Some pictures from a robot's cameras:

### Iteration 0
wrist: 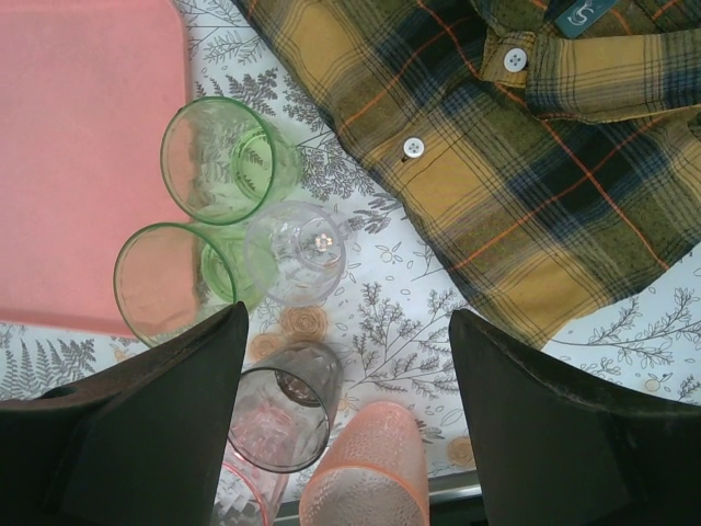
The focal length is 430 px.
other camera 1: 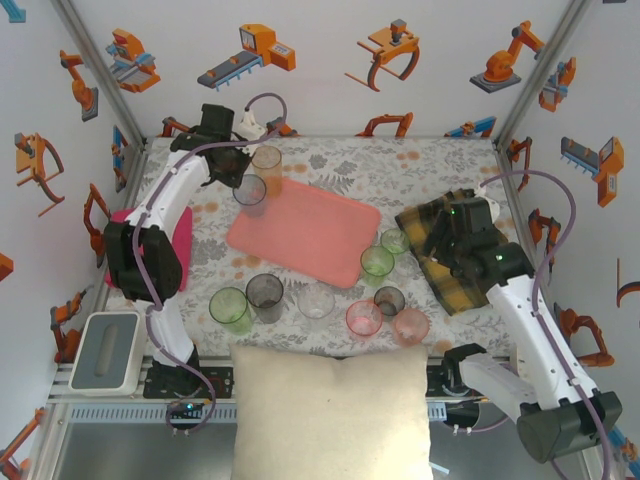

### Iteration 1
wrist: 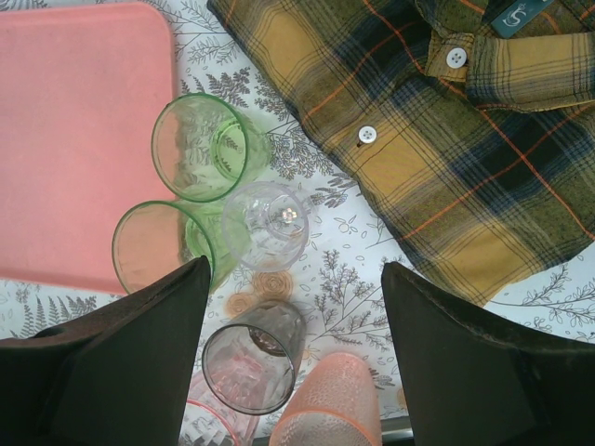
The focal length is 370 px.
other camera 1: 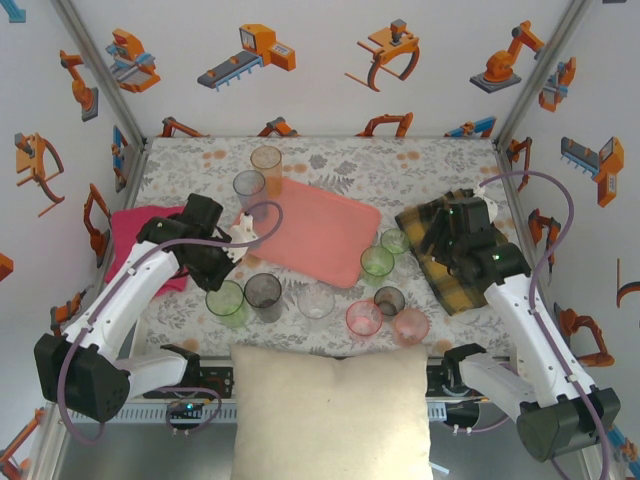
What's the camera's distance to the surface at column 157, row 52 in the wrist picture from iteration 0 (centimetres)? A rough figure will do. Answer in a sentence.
The distance between the lens and the surface at column 157, row 52 in the wrist picture from iteration 0 is 32 cm.
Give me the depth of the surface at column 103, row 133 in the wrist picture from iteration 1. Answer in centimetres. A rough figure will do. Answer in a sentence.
The surface at column 103, row 133 in the wrist picture from iteration 1 is at a depth of 35 cm.
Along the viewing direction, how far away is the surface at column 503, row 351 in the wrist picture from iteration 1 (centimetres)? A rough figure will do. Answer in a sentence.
The scene depth at the surface at column 503, row 351 in the wrist picture from iteration 1 is 6 cm.
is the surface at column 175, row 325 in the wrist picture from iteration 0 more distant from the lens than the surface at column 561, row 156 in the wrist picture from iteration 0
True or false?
True.
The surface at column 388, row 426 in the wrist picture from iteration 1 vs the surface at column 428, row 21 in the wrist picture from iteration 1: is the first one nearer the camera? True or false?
False.
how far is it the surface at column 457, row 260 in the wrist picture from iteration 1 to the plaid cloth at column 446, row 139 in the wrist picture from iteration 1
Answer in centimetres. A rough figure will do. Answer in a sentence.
Measured point to point, the surface at column 457, row 260 in the wrist picture from iteration 1 and the plaid cloth at column 446, row 139 in the wrist picture from iteration 1 are 9 cm apart.
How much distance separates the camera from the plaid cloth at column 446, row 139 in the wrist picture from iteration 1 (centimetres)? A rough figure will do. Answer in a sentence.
Measured from the camera, the plaid cloth at column 446, row 139 in the wrist picture from iteration 1 is 25 cm away.
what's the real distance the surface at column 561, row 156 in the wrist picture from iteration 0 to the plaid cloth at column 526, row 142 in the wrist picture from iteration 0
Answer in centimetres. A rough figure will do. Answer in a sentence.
Going straight from the surface at column 561, row 156 in the wrist picture from iteration 0 to the plaid cloth at column 526, row 142 in the wrist picture from iteration 0 covers 2 cm.
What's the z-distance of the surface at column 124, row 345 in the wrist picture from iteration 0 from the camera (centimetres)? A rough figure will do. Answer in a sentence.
The distance between the camera and the surface at column 124, row 345 in the wrist picture from iteration 0 comes out to 38 cm.
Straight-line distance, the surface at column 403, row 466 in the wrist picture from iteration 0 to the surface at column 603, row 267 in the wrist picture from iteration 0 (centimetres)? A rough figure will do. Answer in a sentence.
The surface at column 403, row 466 in the wrist picture from iteration 0 and the surface at column 603, row 267 in the wrist picture from iteration 0 are 17 cm apart.
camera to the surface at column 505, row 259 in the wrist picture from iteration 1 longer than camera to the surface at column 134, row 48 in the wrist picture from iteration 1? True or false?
False.
